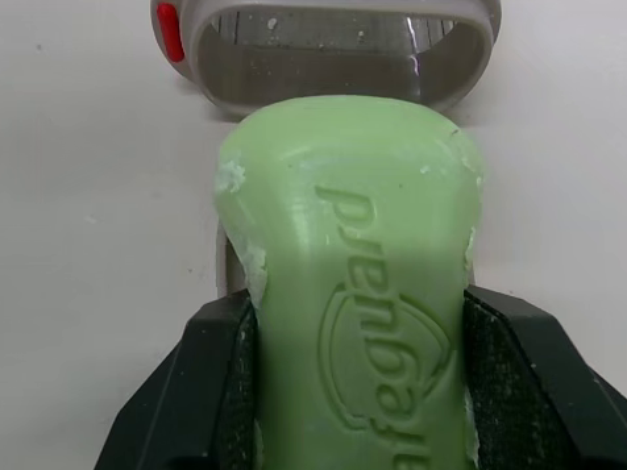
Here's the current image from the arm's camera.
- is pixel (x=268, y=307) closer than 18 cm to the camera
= yep
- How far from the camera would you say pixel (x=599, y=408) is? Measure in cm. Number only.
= 6.1
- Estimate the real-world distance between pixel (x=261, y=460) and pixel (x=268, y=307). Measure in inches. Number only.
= 0.9
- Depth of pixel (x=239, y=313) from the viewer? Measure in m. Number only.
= 0.079
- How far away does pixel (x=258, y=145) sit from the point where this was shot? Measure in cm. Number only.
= 9.2
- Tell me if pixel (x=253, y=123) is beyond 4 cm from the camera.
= yep
